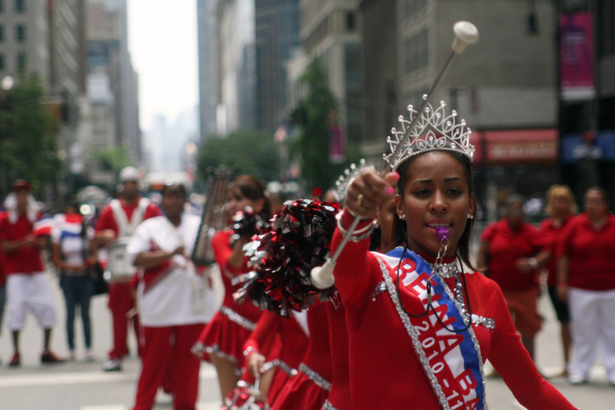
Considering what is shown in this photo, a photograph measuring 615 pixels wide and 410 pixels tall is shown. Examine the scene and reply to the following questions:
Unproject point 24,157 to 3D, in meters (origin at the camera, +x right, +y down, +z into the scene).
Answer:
(-13.94, -2.35, 36.62)

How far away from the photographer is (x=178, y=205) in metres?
6.52

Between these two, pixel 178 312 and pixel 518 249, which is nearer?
pixel 178 312

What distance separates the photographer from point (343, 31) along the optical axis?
6762 cm

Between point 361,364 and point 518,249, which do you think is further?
point 518,249

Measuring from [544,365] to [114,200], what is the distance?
5.76 m

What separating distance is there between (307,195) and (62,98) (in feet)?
74.5

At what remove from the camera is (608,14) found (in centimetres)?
2223

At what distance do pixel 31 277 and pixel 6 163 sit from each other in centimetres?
2695

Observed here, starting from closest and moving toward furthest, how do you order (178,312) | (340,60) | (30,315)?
(178,312) < (30,315) < (340,60)

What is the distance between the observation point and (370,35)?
192ft

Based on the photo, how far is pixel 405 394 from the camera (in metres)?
2.23

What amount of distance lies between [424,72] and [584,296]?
35.9 metres

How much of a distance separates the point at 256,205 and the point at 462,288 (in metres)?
2.88

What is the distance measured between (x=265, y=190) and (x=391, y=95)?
4588 centimetres

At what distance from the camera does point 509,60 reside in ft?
134

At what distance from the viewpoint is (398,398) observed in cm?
222

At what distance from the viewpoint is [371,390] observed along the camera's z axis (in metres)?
2.23

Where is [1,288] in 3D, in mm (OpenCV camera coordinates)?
(-4041, 1104, 9812)

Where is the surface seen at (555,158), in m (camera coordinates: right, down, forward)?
(12.40, -2.30, 37.22)

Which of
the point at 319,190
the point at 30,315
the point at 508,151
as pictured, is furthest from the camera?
the point at 508,151

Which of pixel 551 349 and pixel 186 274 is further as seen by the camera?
pixel 551 349

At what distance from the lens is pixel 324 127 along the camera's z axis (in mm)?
40281
